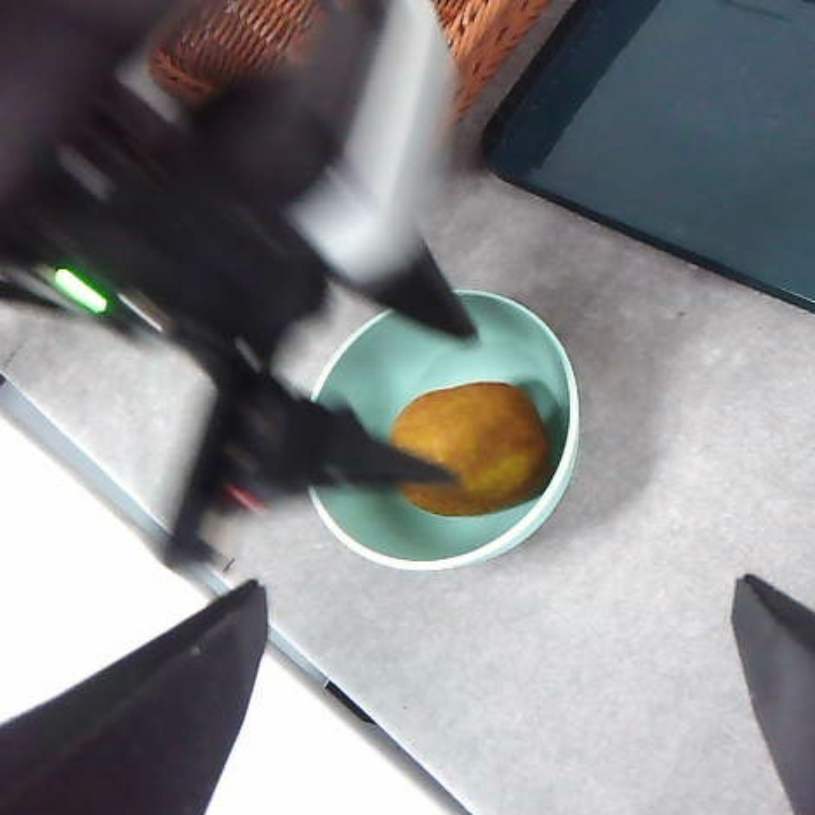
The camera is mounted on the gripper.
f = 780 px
> How much lateral travel brings the tool tip in line with the yellow-brown fruit at pixel (470, 443)? Answer in cm.
1.3 cm left
> If I'm looking through this camera, how far away is the dark rectangular plate at pixel (781, 155)? Answer in cm.
37.2 cm
> What direction, left or right, puts the gripper in line with the bowl at pixel (539, 374)?
right
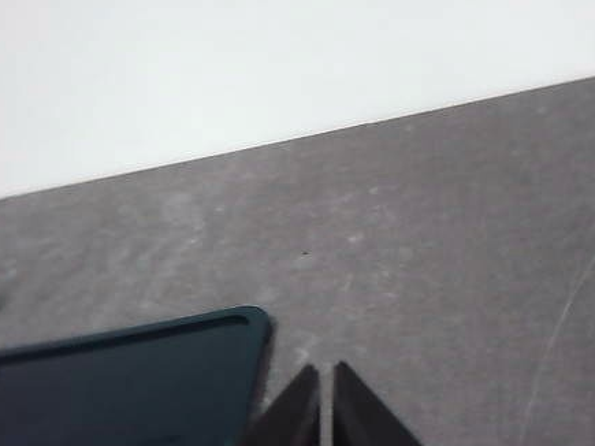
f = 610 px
> How much lateral travel brings the tool tip in line with the dark rectangle at pixel (81, 430)? Answer in cm.
13.7 cm left
> If I'm looking through this camera, how far away is the dark rectangle at pixel (81, 430)? Answer in cm.
35.1 cm
